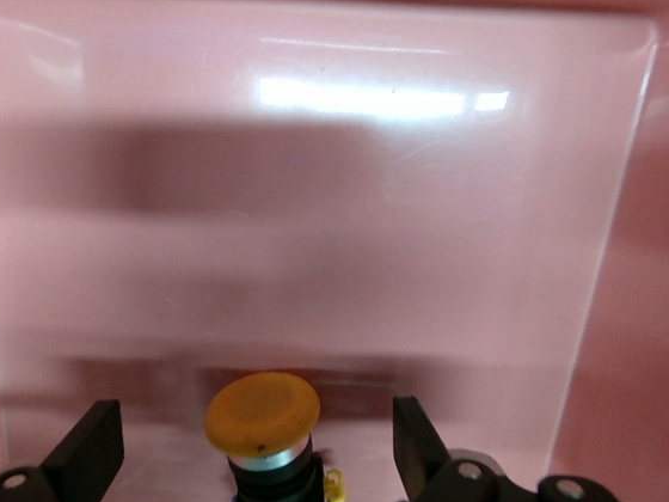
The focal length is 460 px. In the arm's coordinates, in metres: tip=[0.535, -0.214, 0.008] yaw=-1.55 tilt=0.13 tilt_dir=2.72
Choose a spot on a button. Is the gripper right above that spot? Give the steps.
Button: pixel (264, 411)
Where the gripper would land: (259, 416)
Gap right in the image ≈ 0.002 m
Gap up in the image ≈ 0.004 m
Image right, in the arm's axes = (cos(yaw), sin(yaw)) = (cos(-1.55), sin(-1.55)) = (0.021, -1.000)
Image up, in the arm's axes = (-sin(yaw), cos(yaw)) = (1.000, 0.021)
Move = gap right × image right + gap up × image up = 0.002 × (0.021, -1.000) + 0.004 × (1.000, 0.021) = (0.004, -0.002) m
New position = tip + move = (0.535, -0.214) + (0.004, -0.002) = (0.539, -0.216) m
Length of the move = √(0.004² + (-0.002)²) = 0.004 m
Lined up (within 0.02 m)? 0.004 < 0.02, so yes
